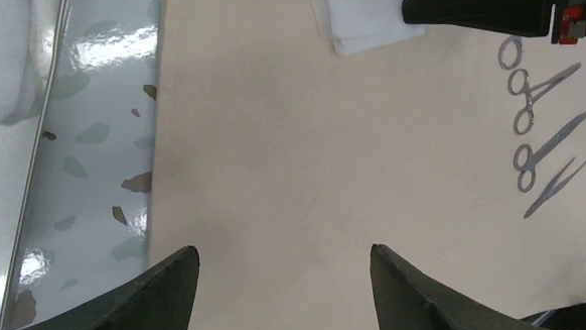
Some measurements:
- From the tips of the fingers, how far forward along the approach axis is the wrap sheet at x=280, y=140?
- The wrap sheet at x=280, y=140 lies ahead of the gripper tips, along the gripper axis, by 11.0 cm.
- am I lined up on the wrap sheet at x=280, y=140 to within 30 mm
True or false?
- False
